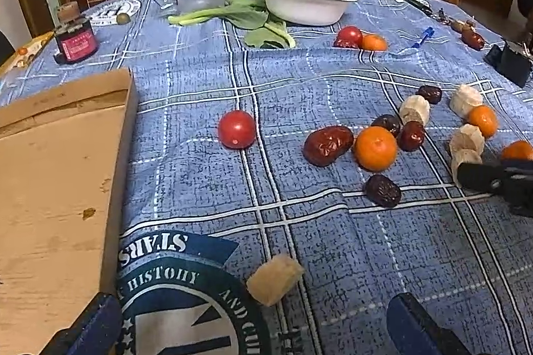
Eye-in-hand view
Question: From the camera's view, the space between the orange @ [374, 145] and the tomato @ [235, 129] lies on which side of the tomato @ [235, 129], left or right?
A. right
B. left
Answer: A

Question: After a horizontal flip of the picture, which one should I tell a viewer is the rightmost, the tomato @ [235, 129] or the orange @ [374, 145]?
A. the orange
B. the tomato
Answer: B

